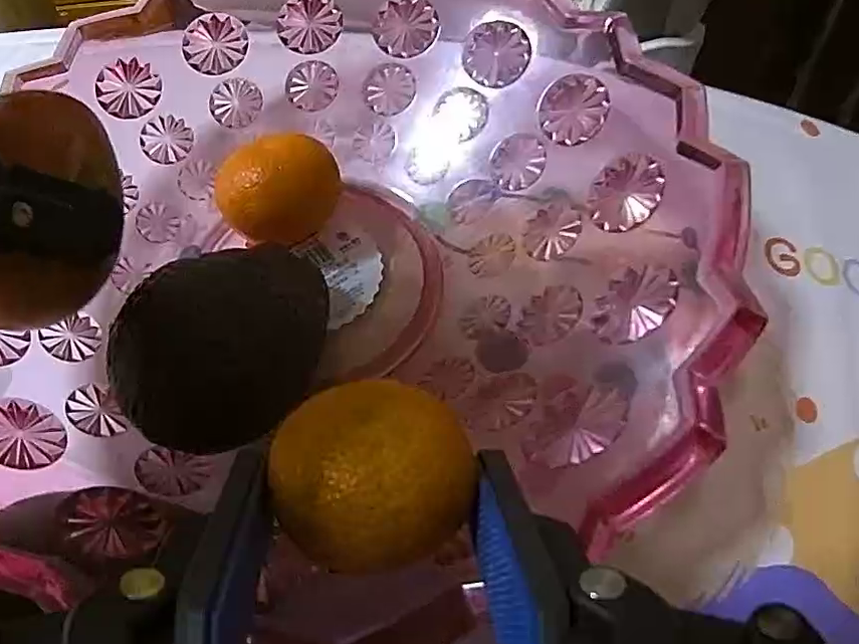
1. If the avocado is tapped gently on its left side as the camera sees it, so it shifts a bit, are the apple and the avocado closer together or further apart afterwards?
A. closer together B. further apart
B. further apart
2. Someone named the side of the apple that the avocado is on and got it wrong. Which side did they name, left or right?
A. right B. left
B. left
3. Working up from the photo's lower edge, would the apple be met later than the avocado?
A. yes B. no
A. yes
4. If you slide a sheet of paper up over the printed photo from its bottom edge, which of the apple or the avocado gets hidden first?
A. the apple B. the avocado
B. the avocado
